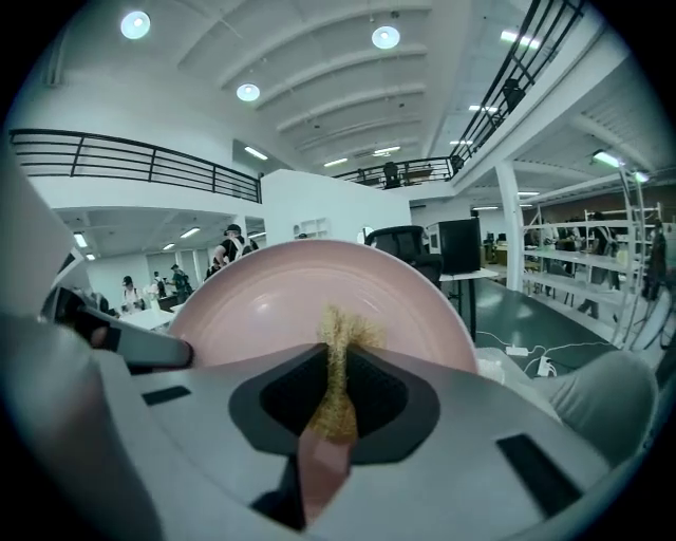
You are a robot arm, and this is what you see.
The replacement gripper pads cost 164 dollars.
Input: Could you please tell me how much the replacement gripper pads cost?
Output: 164 dollars
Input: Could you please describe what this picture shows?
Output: A gripper holds a brush-like tool with tan bristles in front of a round pink dish, inside a large white workspace with people, shelves and an upper level in the background.
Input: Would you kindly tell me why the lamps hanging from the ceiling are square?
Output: The lamps hanging from the ceiling are actually round, not square.
Input: How far is it from the spot @ x=339, y=364 over to pixel x=228, y=162? Use cm.
Output: 503.5 centimeters
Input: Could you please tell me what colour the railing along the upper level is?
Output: The railing along the upper level is black.
Input: Quick sanity check: the plate @ x=264, y=308 more than 7 centimeters out from the camera? Write 1 for yes and 0 for no.
Output: 1
Input: What's the distance to pixel x=192, y=220 from the camera position? Use cm.
Output: 288.9 centimeters
Input: Is the spot @ x=339, y=364 nearer to the point the photo was taken from than pixel x=207, y=204? Write 1 for yes and 0 for no.
Output: 1
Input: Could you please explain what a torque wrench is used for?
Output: A torque wrench is used to tighten a nut or bolt to a specific torque.
